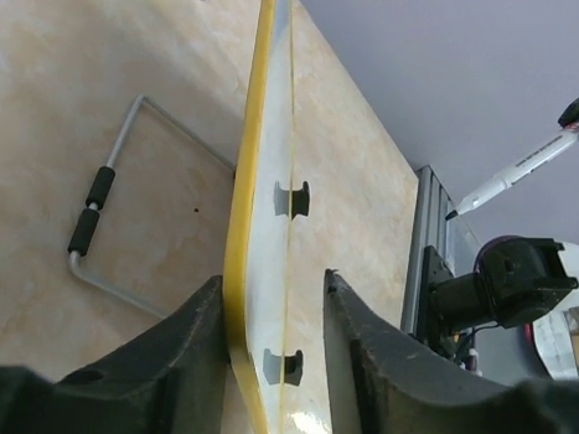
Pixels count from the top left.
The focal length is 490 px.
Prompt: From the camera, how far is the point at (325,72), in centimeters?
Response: 65.1 cm.

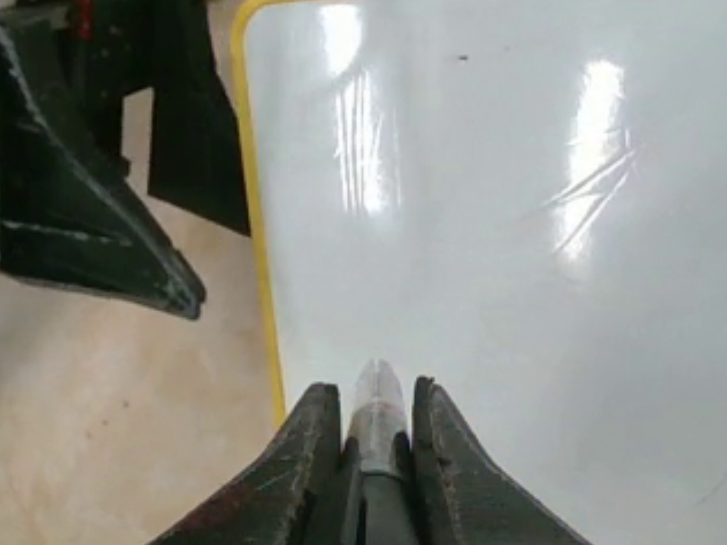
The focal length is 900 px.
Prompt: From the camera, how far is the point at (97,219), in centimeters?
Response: 33.4 cm.

